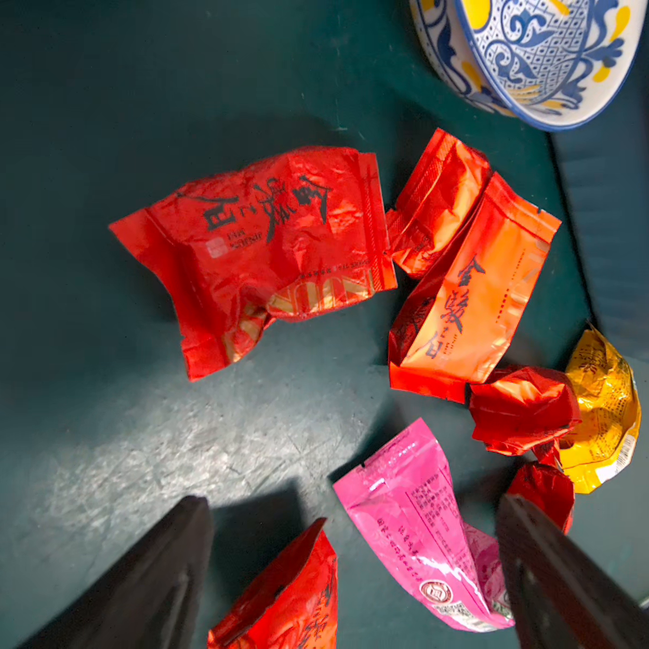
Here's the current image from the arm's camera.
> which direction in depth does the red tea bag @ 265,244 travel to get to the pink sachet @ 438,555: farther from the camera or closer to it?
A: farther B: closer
A
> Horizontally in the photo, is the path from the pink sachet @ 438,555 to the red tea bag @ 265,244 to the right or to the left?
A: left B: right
A
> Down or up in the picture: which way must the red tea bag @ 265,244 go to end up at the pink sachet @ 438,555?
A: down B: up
A
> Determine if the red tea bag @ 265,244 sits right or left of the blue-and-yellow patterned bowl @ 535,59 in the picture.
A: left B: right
A
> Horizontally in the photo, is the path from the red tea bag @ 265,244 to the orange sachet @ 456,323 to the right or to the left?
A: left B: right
B
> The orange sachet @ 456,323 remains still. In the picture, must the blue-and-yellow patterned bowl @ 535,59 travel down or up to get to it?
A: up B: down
B
